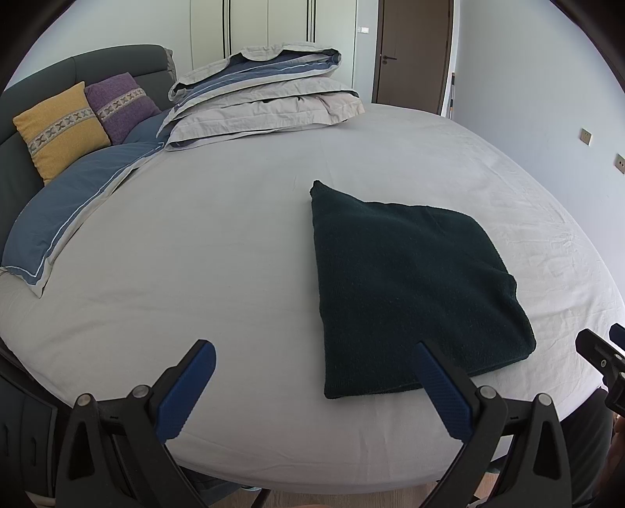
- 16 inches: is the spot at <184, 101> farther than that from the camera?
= Yes.
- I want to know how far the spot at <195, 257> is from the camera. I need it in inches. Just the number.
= 11.8
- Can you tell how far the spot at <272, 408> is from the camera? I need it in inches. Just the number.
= 7.1
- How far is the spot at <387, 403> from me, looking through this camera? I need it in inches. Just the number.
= 7.4
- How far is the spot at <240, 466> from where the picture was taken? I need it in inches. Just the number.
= 5.7
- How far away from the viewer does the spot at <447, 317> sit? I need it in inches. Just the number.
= 8.7
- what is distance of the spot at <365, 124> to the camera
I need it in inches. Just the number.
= 30.4
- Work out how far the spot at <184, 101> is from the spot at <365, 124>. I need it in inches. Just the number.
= 26.6
